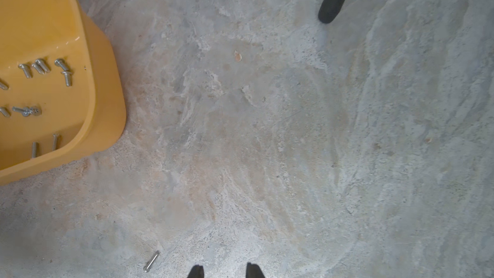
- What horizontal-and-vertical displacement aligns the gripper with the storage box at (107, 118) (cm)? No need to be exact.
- left 12 centimeters, up 3 centimeters
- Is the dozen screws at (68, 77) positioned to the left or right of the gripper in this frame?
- left
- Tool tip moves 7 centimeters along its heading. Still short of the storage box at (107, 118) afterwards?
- yes
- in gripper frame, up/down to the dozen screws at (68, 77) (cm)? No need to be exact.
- up 6 centimeters
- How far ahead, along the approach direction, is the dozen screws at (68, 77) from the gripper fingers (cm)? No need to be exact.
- approximately 21 centimeters
